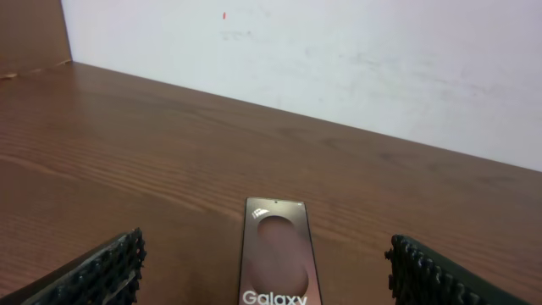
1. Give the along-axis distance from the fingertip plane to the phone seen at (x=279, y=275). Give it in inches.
4.5
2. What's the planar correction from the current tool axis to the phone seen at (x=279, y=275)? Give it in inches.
0.3 right / 5.9 down
